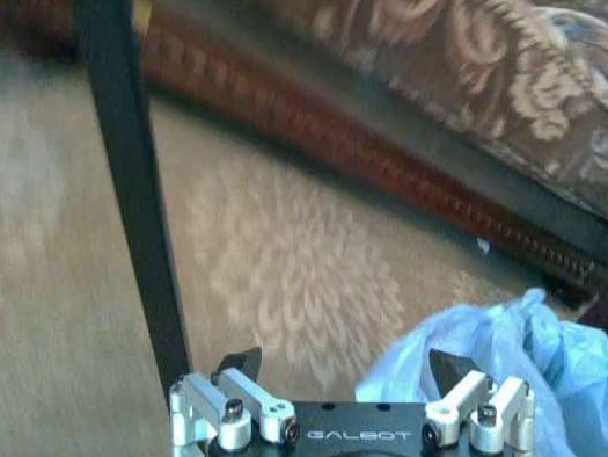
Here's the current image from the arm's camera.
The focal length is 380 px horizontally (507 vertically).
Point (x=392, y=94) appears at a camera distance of 0.771 m.
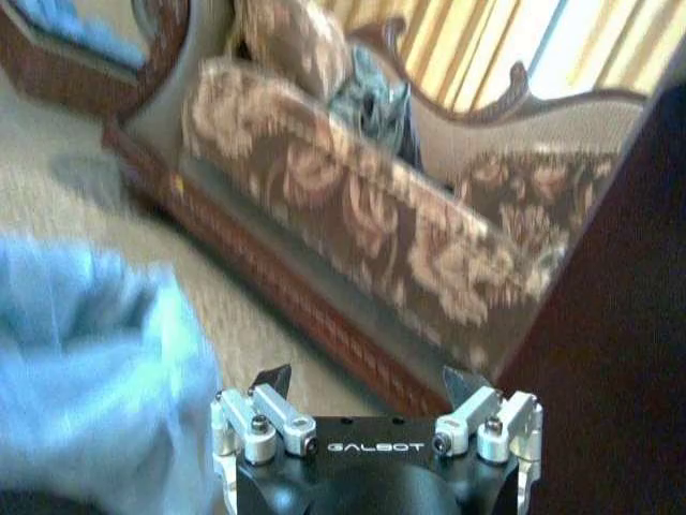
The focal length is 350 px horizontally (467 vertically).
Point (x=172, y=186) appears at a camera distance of 1.003 m.
